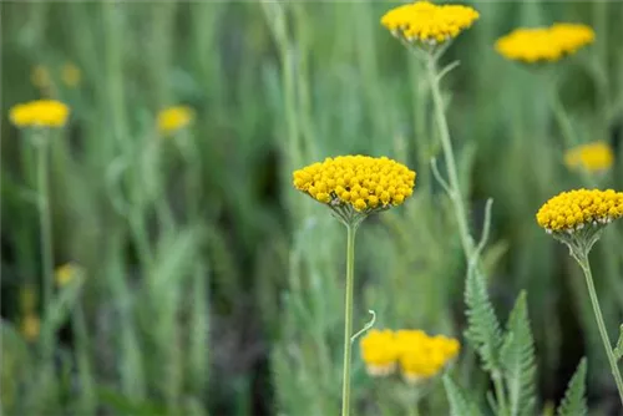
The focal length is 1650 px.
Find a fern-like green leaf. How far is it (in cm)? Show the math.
Position in the image: (482, 320)
Edges: (471, 267), (491, 370)
Apparent size = √((491 − 471)² + (370 − 267)²) = 105 px
Real size ≈ 6.5 cm
Depth = focal length × real size / apparent size = 1650 × 6.5 / 105 = 102.1 cm
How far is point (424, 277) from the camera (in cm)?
130.4
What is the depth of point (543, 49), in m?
1.291
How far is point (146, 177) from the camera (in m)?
1.451
